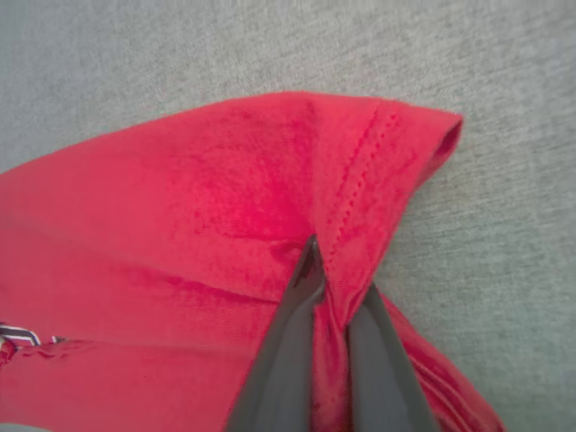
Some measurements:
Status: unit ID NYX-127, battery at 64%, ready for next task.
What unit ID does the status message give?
The unit ID is NYX-127.

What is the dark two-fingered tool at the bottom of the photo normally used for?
It is used for gripping and holding things.

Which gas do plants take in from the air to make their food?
Plants take in carbon dioxide to make their food.

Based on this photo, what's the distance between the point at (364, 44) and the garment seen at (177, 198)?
90 mm.

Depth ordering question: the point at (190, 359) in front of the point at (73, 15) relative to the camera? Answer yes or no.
Yes.

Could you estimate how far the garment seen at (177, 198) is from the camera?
125 mm.

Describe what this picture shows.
A dark gripper is pinching a piece of red fabric with a stitched edge, in front of a plain grey textured surface.

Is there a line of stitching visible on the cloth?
Yes, there is.

